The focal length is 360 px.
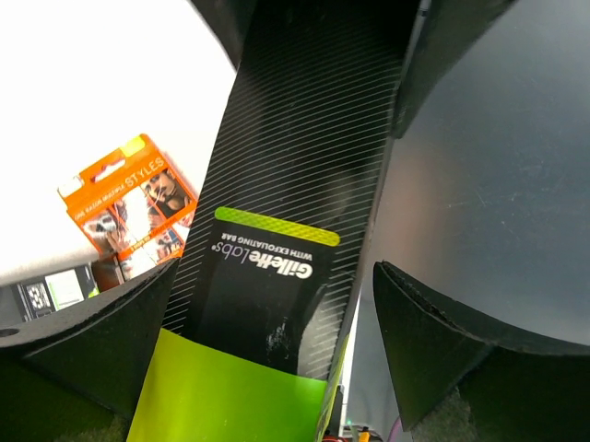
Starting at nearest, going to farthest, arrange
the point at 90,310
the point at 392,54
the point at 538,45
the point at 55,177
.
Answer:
the point at 90,310
the point at 392,54
the point at 55,177
the point at 538,45

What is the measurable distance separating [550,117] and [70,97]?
1.874 feet

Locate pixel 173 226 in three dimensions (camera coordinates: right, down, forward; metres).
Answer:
(-0.113, 0.002, 0.342)

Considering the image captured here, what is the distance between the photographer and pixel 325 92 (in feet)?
0.380

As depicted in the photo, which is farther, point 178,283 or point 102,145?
point 102,145

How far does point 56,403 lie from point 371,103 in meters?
0.109

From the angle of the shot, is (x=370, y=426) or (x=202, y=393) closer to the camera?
(x=202, y=393)

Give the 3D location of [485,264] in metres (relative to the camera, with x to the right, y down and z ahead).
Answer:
(0.248, 0.051, 0.464)

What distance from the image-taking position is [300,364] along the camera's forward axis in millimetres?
95

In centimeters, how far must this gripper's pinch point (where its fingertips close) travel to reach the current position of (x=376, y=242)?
29.5

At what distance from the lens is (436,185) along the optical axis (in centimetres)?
44.1

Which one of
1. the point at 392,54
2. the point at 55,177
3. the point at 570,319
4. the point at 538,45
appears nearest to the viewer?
the point at 392,54

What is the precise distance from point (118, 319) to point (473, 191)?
45.9 cm

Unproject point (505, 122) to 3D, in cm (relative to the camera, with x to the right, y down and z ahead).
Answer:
(27.3, -13.1, 46.1)

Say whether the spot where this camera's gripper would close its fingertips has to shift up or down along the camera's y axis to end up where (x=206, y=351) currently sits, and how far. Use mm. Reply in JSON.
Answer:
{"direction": "down", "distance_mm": 17}

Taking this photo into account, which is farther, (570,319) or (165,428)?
(570,319)

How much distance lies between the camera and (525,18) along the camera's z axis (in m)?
0.460

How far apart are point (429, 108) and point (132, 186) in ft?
1.126

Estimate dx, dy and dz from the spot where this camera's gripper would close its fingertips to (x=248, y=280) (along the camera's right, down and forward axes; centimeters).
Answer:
(-0.8, -0.2, -4.7)

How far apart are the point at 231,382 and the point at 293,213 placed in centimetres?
4.9

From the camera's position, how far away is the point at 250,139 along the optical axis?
0.112 metres

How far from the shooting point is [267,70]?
0.122m

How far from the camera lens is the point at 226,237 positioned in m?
0.106

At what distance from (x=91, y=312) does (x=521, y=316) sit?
541 millimetres

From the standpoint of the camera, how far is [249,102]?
0.120 m

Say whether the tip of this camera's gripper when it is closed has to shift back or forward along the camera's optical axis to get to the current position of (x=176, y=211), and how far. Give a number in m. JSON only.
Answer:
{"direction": "forward", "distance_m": 0.192}

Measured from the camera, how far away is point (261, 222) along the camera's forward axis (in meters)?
0.105
